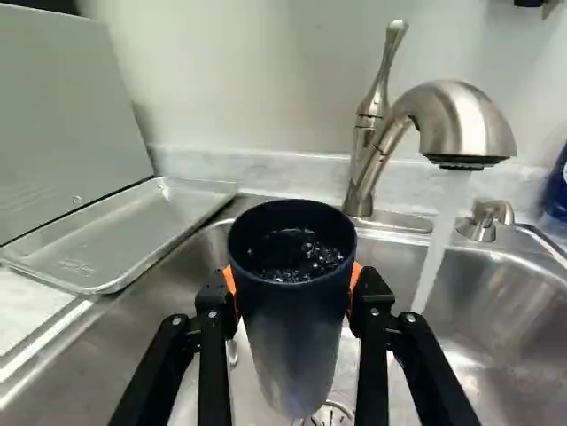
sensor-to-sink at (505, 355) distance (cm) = 31
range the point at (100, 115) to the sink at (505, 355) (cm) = 80
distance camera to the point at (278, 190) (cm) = 49
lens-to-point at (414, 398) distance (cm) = 10
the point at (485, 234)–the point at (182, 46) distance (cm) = 65
